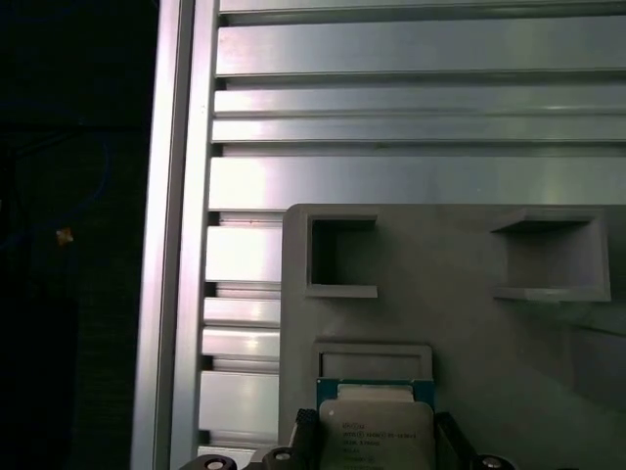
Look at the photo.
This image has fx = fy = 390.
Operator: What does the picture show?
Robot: It shows a processor between black gripper fingers over a grey fixture on a ridged metal surface.
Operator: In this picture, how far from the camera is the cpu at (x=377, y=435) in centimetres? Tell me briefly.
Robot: It's roughly 12.1cm from the lens.
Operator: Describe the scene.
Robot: A gripper at the bottom of the view holds a computer processor with a metal lid and a blue-green edge. Beneath it is a grey fixture with raised, partly walled sections, resting on a ridged silver metal surface. The area to the left is dark.
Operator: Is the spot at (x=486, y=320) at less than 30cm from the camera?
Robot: Yes
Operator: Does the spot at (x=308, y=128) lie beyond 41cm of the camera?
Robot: No
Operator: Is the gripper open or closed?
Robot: It appears to be closed around a processor.
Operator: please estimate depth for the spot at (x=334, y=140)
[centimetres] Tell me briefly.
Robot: Estimated at 21.4cm.
